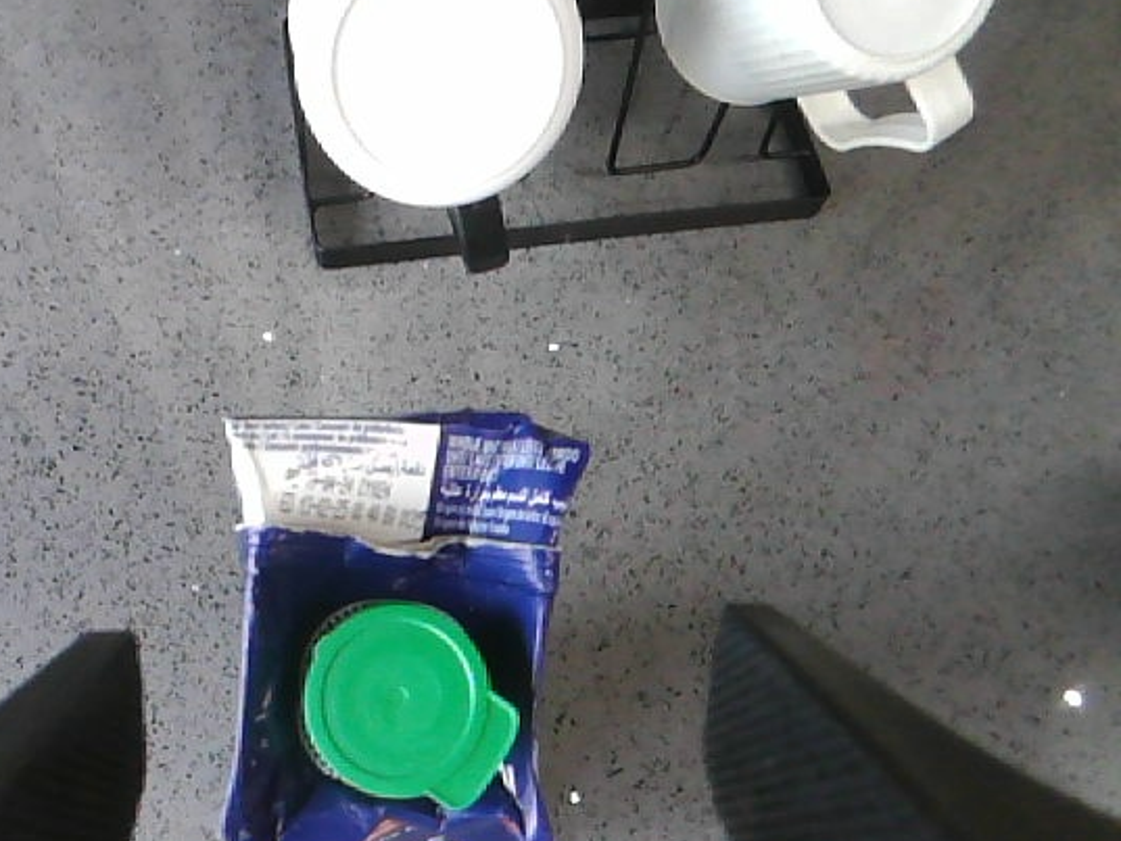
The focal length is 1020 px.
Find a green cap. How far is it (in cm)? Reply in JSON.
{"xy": [403, 712], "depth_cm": 17.2}
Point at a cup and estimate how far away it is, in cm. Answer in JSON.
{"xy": [752, 34], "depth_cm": 35.0}
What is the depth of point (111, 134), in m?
0.46
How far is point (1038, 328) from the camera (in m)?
0.45
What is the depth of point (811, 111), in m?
0.42
